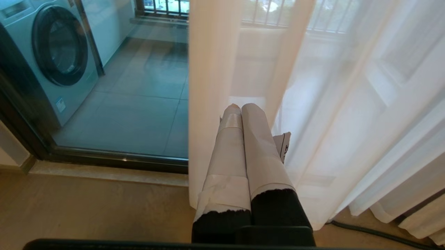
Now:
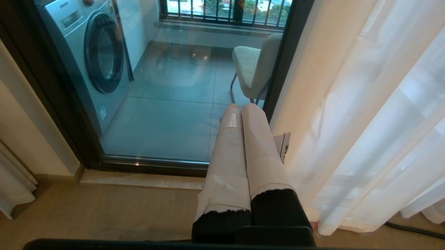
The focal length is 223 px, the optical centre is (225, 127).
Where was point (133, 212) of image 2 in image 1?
[79, 204]
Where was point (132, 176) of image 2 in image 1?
[83, 168]
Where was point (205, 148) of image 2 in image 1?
[155, 142]
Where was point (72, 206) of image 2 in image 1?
[17, 196]
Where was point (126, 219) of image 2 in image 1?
[70, 211]
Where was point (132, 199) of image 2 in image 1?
[80, 191]
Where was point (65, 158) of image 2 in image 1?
[11, 148]
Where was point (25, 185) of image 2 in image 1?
out of view
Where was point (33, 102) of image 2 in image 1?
out of view
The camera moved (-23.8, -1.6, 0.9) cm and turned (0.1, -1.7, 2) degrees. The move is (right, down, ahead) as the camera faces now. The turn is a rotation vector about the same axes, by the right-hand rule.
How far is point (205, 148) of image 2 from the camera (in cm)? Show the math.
Match in image 1: (155, 142)
Lens distortion: small
With the camera's turn undone = (155, 142) rotated by (-0.1, 1.7, -2) degrees = (163, 145)
Parallax in x = 163 - 205 = -42 px
Pixels from centre = 163 - 225 = -62 px
Depth = (focal length * move right - pixels from centre * move ahead) / parallax = (223 * (-23.8) - (-62) * 0.9) / (-42) = (-5307.4 - (-55.8)) / (-42) = -5251.6 / (-42) = 125.0 cm
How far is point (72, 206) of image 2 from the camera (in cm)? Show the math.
Match in image 1: (17, 196)
Lens distortion: too large to triangulate
Depth ~ 122.5 cm
